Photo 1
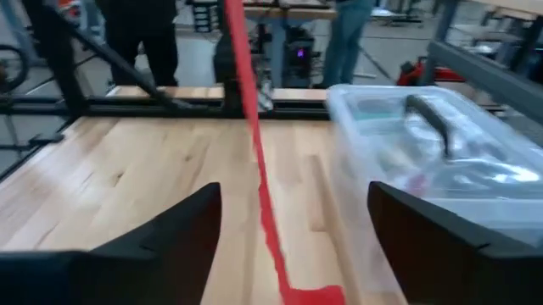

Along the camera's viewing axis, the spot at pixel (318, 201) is 42.9 centimetres out.
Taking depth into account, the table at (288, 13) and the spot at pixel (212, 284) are 199.1 centimetres apart.
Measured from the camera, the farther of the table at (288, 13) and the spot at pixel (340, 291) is the table at (288, 13).
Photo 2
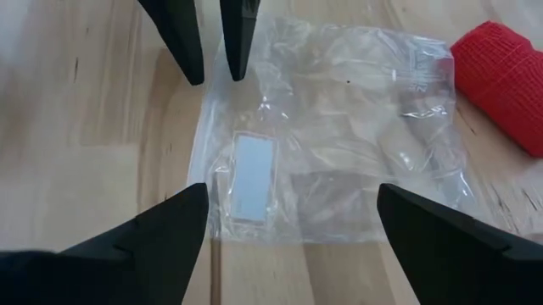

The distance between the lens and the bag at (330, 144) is 17.1 centimetres.
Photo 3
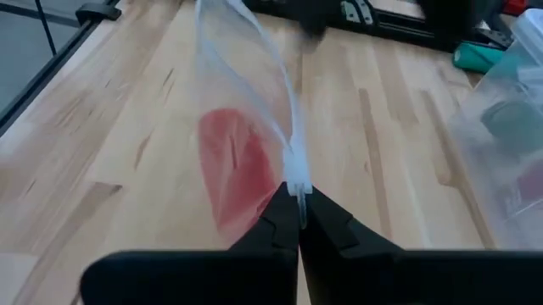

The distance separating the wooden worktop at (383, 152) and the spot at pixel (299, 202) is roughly 30.0 centimetres.
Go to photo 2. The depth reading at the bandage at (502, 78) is 18.0 centimetres.
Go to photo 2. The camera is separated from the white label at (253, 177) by 15.4 centimetres.
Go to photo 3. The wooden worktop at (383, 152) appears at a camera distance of 35.2 centimetres.
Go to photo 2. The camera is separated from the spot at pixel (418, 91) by 20.4 centimetres.
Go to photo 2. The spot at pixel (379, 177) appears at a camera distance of 16.5 centimetres.
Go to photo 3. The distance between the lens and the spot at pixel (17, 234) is 23.2 centimetres.
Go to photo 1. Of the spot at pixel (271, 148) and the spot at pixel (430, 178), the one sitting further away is the spot at pixel (271, 148).
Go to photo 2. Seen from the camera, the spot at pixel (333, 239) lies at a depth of 14.4 centimetres.
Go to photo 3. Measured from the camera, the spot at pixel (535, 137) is 29.1 centimetres away.
